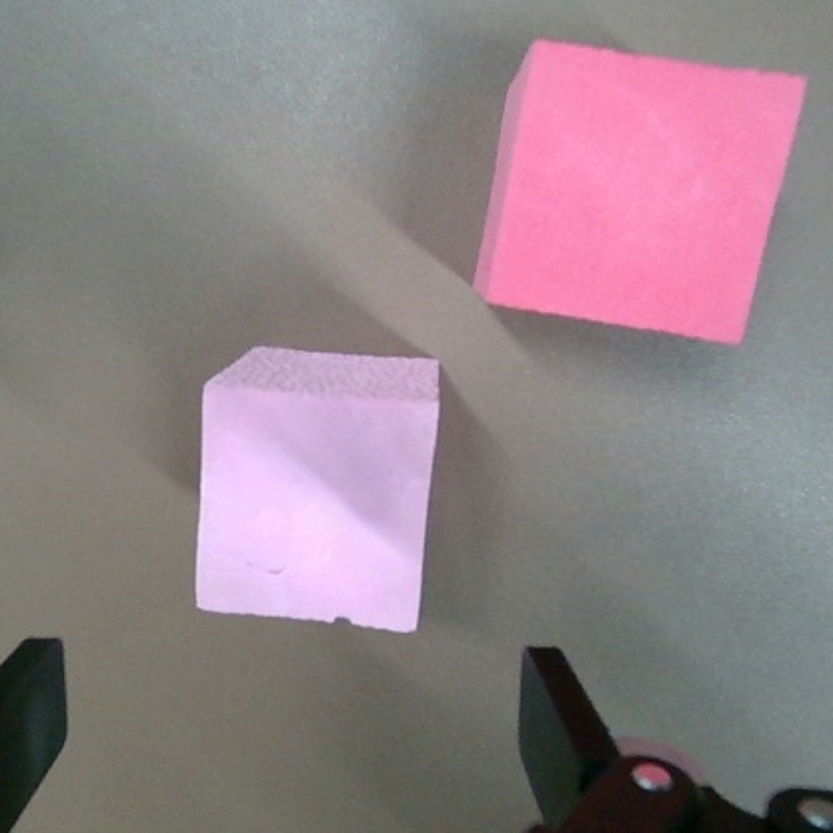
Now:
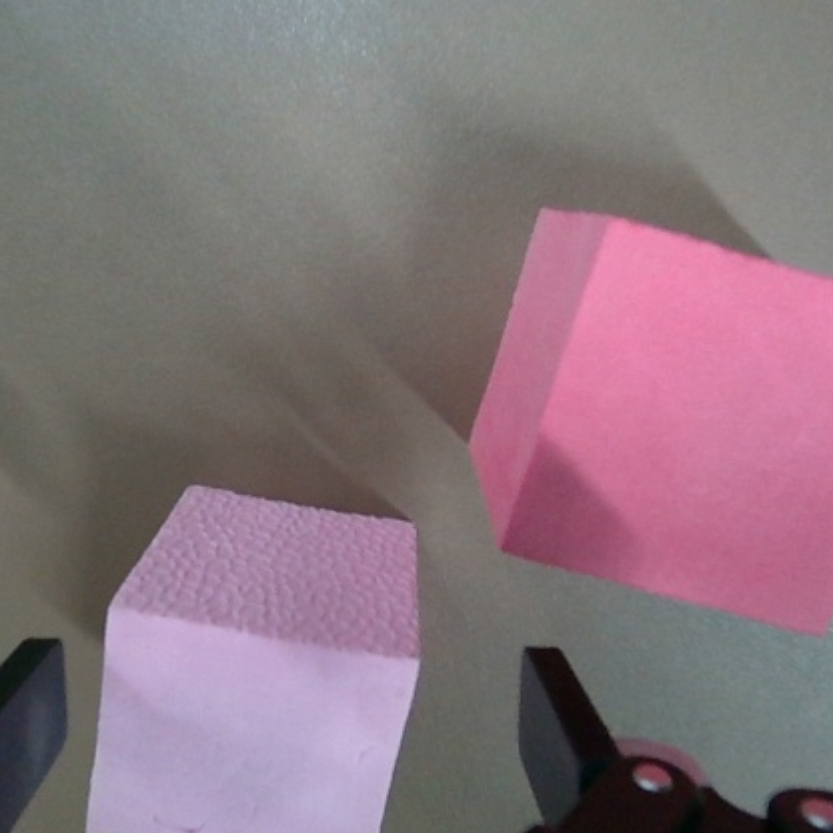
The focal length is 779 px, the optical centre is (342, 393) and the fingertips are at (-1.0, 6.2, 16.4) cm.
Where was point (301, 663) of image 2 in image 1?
[350, 416]
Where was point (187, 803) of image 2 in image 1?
[271, 548]
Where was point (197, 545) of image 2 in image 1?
[264, 367]
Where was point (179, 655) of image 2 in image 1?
[258, 420]
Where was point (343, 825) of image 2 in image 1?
[394, 552]
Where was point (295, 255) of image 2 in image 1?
[322, 156]
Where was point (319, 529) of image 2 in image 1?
[360, 362]
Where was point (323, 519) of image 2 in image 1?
[363, 358]
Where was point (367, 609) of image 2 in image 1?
[398, 386]
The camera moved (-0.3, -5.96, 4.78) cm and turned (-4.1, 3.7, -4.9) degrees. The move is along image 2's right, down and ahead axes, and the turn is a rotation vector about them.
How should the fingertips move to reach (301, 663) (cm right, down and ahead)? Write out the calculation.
In image 1: (350, 416)
Lens distortion: small
Corrected for the turn = (350, 416) rotated by (4.1, -3.7, 4.9) degrees = (300, 359)
Shift in y = 359 - 663 = -304 px
Pixels from centre = 359 - 393 = -34 px
Depth = (focal length · move down - pixels from centre · move ahead) / shift = (779 · (-5.96) - (-34) · 4.78) / (-304) = (-4642.84 - (-162.52)) / (-304) = -4480.32 / (-304) = 14.7 cm
Right of the camera = (x - centre x) · depth / focal length = (301 - 342) · 14.7 / 779 = -0.8 cm
Down from the camera = (y - centre y) · depth / focal length = (663 - 393) · 14.7 / 779 = 5.1 cm
From the fingertips = (right, down, depth) - fingertips = (-0.8, 5.1, 14.7) - (-1.0, 6.2, 16.4) = (0.2, -1.1, -1.7) cm
If I closed now, would that point be between the fingertips? maybe
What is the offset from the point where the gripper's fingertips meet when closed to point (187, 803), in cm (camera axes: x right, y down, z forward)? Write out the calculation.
In image 1: (271, 548)
Lens distortion: small
Corrected for the turn = (271, 548) rotated by (4.1, -3.7, 4.9) degrees = (210, 483)
Shift in y = 483 - 803 = -320 px
Pixels from centre = 483 - 393 = 90 px
Depth = (focal length · move down - pixels from centre · move ahead) / shift = (779 · (-5.96) - 90 · 4.78) / (-320) = (-4642.84 - 430.2) / (-320) = -5073.04 / (-320) = 15.9 cm
Right of the camera = (x - centre x) · depth / focal length = (187 - 342) · 15.9 / 779 = -3.2 cm
Down from the camera = (y - centre y) · depth / focal length = (803 - 393) · 15.9 / 779 = 8.4 cm
From the fingertips = (right, down, depth) - fingertips = (-3.2, 8.4, 15.9) - (-1.0, 6.2, 16.4) = (-2.2, 2.2, -0.5) cm
If I closed now, would that point be between the fingertips? no
